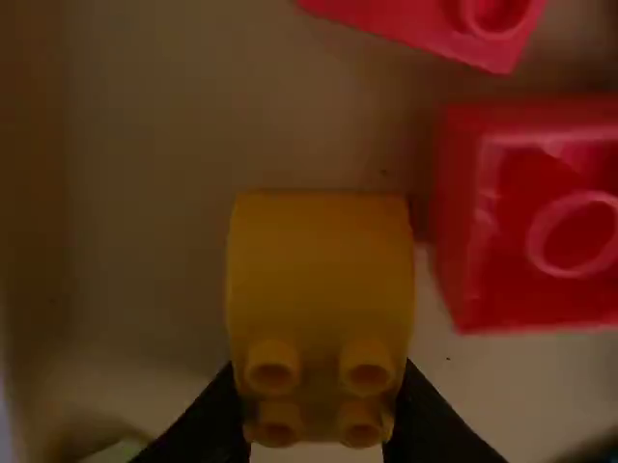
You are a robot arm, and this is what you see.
the yellow curved block length estimate ... 2 in
